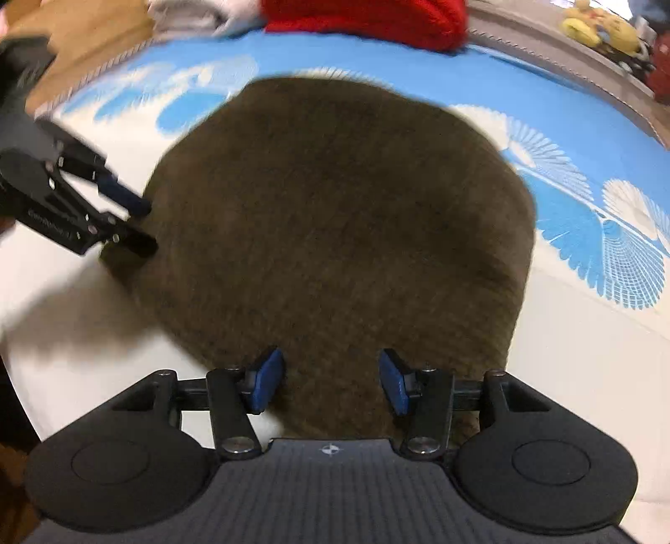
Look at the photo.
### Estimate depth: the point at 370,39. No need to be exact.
Approx. 66 centimetres

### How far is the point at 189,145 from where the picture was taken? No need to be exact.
Approx. 26 centimetres

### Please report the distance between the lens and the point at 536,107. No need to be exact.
Approx. 46 centimetres

